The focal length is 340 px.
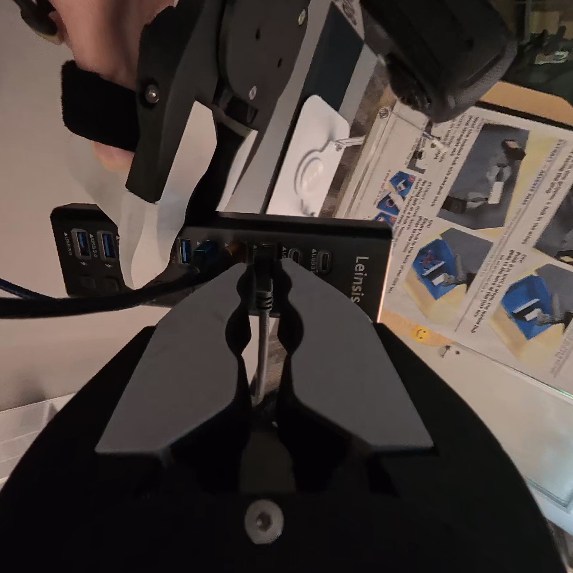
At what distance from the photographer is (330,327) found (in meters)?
0.10

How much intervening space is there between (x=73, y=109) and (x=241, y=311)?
9.7cm

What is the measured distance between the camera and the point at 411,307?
0.49m

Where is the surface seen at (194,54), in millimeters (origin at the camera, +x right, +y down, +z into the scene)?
(-30, -74, 106)

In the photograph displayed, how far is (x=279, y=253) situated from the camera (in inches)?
6.24

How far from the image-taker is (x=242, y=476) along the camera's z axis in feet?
3.35

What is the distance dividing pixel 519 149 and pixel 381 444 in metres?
0.49

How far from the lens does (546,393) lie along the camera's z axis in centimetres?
339.9

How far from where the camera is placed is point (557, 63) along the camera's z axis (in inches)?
107.27

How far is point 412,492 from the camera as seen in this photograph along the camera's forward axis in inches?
2.29

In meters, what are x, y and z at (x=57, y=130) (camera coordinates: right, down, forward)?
(-0.205, -0.139, 0.288)

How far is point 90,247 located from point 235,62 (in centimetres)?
11.2

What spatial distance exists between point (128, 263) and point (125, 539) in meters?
0.12

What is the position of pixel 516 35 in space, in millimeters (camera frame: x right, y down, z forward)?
(2257, -2497, 3470)

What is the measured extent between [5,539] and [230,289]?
7.6 centimetres

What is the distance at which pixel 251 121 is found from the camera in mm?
168

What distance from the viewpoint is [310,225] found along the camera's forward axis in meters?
0.15

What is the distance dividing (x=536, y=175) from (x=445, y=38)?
0.41 meters
